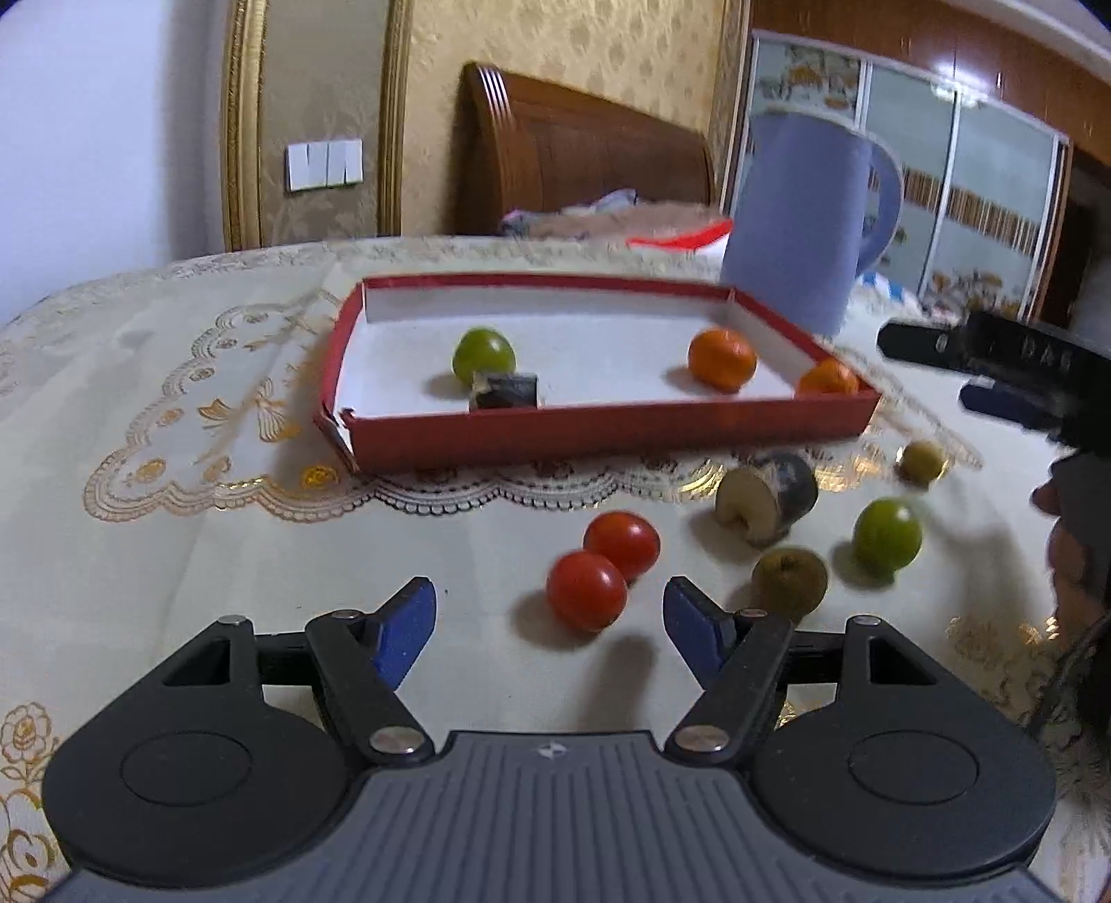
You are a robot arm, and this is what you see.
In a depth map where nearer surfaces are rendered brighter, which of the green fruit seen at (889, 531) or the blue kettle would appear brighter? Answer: the green fruit
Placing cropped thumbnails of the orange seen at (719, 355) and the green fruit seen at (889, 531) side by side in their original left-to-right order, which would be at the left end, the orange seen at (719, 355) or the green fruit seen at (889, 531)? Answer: the orange
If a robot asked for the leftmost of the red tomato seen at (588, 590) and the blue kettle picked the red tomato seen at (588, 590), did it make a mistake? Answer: no
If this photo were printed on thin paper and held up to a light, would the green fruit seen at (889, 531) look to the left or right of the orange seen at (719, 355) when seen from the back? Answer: left
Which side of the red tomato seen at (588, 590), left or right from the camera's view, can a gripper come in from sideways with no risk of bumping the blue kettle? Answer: left
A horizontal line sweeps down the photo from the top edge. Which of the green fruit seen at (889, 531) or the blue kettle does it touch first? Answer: the blue kettle
